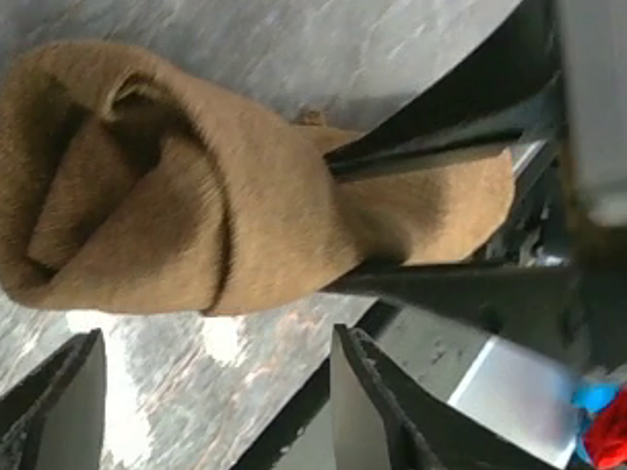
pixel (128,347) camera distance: 226 mm
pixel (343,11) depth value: 280 mm
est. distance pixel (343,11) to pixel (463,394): 320 mm
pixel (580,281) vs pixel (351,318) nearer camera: Pixel (580,281)
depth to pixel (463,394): 531 mm
